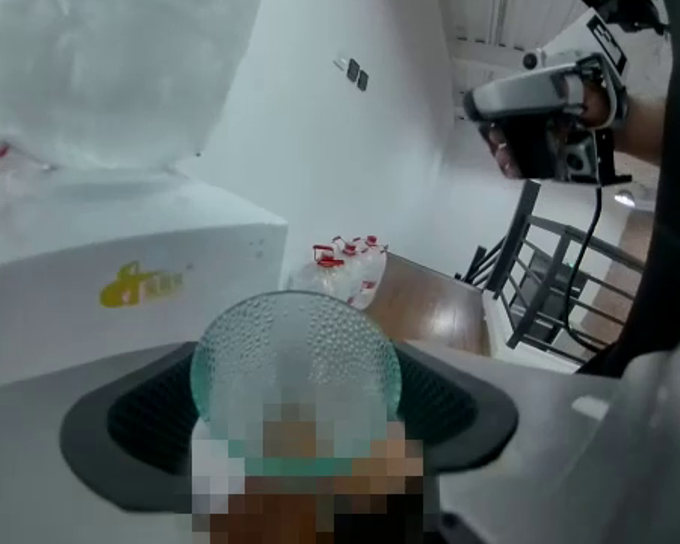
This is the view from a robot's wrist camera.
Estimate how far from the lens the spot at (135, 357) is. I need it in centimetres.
6.9
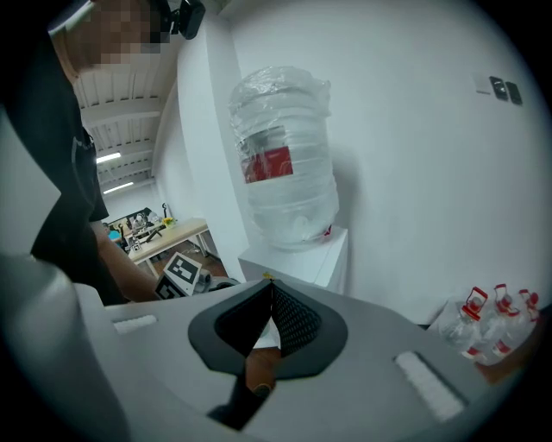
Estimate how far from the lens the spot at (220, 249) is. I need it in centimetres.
108.6
